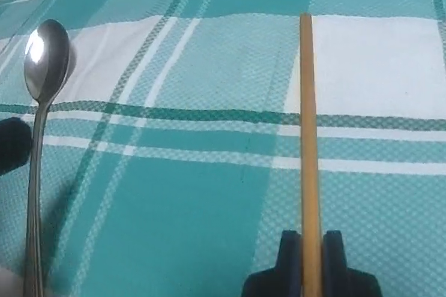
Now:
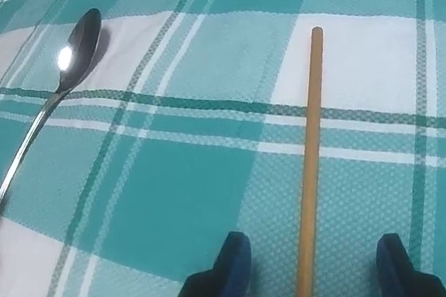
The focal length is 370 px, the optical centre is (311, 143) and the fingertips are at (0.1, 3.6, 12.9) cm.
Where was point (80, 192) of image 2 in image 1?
[54, 221]
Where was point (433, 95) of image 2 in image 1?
out of view
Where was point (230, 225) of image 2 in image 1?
[245, 259]
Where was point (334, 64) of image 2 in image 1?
[352, 68]
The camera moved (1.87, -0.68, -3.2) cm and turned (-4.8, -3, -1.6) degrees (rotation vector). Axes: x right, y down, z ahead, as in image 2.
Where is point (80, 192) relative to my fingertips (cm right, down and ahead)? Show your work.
Same point in image 1: (54, 221)
Lens distortion: too large to triangulate
Depth ≈ 17.7 cm
Right of the camera ≈ -13.0 cm
Down from the camera ≈ 2.7 cm
Offset = (right, down, depth) − fingertips = (-13.0, 2.7, 17.7) − (0.1, 3.6, 12.9) = (-13.1, -0.9, 4.8) cm
Would the fingertips close on that exact spot? no
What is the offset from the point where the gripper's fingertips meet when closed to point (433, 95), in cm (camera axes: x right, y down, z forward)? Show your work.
Same point in image 1: out of view, so can't triangulate
Depth ≈ 18.9 cm
Right of the camera ≈ 6.5 cm
Down from the camera ≈ -2.6 cm
Offset = (right, down, depth) − fingertips = (6.5, -2.6, 18.9) − (0.1, 3.6, 12.9) = (6.4, -6.2, 6.0) cm
Would the fingertips close on that exact spot? no
